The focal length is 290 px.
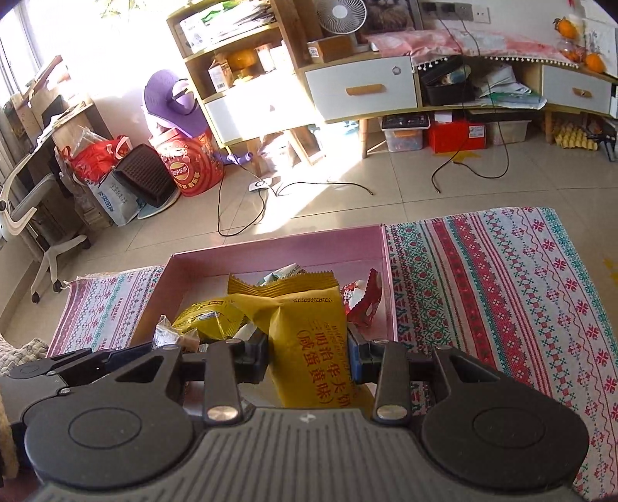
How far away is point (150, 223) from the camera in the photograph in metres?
1.25

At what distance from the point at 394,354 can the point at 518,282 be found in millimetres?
227

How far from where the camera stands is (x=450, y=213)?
2.490 feet

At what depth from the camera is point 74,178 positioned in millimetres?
1145

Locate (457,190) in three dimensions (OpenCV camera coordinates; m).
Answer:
(0.483, -0.231, 0.815)

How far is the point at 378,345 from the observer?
9.8 centimetres

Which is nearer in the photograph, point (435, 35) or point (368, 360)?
point (368, 360)

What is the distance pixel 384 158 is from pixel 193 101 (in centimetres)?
79.9

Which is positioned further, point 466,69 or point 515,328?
point 466,69

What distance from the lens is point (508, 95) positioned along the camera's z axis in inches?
28.27

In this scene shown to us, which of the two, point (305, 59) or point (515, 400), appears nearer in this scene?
point (515, 400)

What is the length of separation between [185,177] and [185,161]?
0.08m

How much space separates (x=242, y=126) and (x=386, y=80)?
55.6 cm

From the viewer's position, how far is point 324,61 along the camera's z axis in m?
0.78

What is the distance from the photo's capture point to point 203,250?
1.038 feet

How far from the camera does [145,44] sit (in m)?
0.90

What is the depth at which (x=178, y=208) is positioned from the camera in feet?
4.09

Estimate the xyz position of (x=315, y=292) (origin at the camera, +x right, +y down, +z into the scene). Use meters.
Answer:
(0.004, 0.013, 0.121)

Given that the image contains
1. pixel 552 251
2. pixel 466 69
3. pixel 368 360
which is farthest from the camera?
pixel 466 69

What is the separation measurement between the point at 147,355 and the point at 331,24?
1127 millimetres

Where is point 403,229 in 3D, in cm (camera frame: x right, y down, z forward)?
(11.1, -3.8, 31.4)

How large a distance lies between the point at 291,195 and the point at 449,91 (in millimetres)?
698

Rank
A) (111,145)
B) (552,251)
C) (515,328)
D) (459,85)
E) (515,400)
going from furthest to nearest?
1. (111,145)
2. (459,85)
3. (552,251)
4. (515,328)
5. (515,400)
